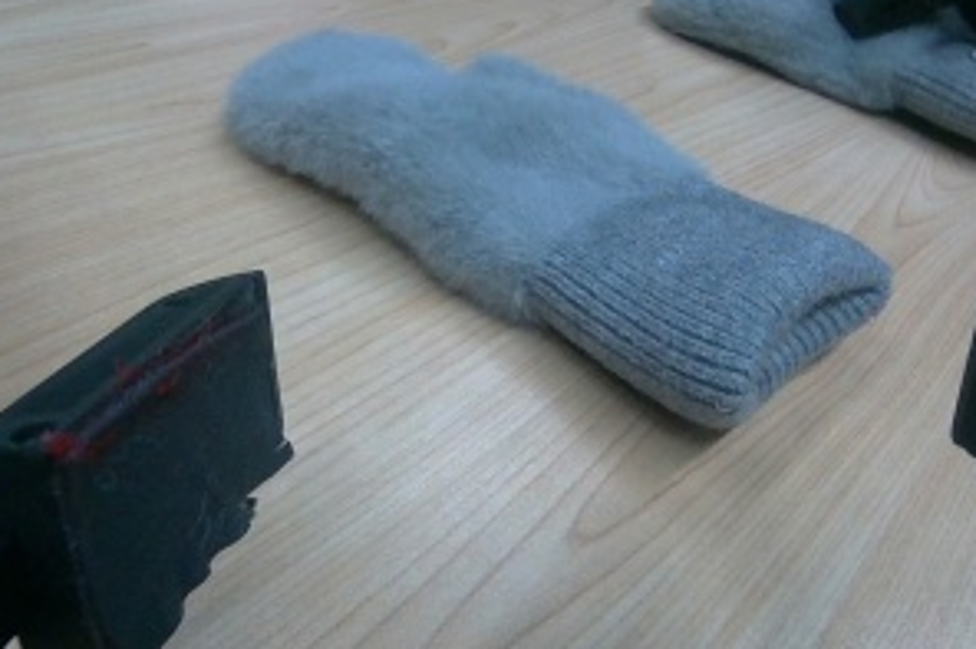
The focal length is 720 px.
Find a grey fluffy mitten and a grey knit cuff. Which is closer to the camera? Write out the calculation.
Grey fluffy mitten: at (549, 205), depth ≈ 20.5 cm
Grey knit cuff: at (703, 288), depth ≈ 16.9 cm
Compare the depths: 16.9 < 20.5
Closer: grey knit cuff
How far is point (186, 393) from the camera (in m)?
0.070
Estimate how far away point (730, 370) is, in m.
0.157
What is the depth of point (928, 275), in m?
0.243
